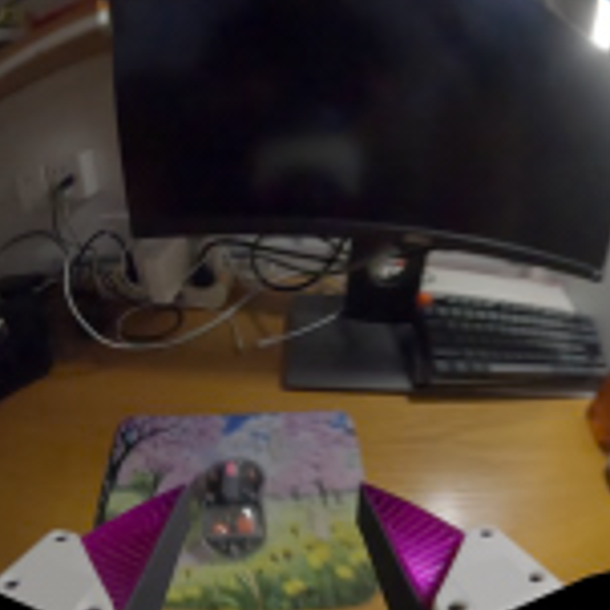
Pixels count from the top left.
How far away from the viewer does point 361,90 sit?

approximately 10.1 inches

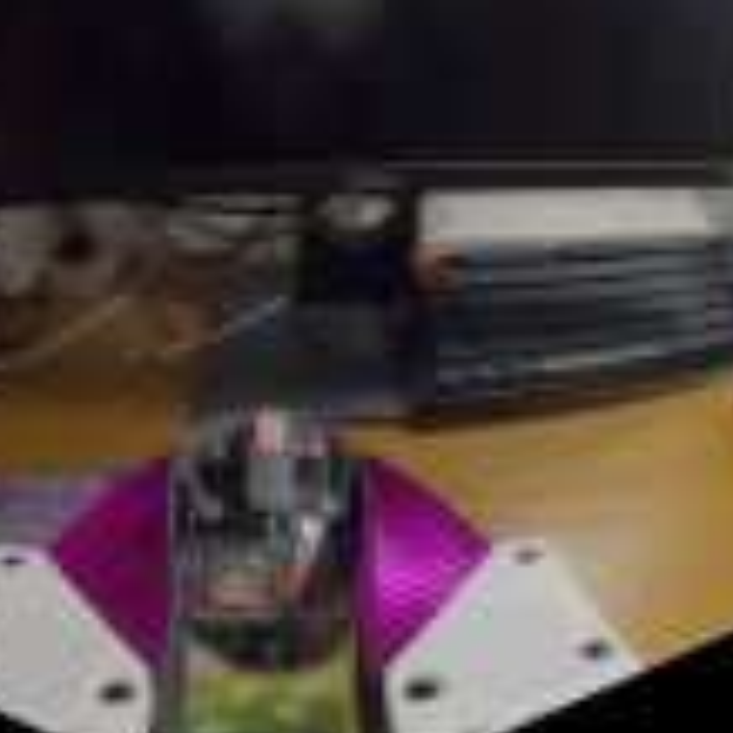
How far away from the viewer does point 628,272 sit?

approximately 18.5 inches

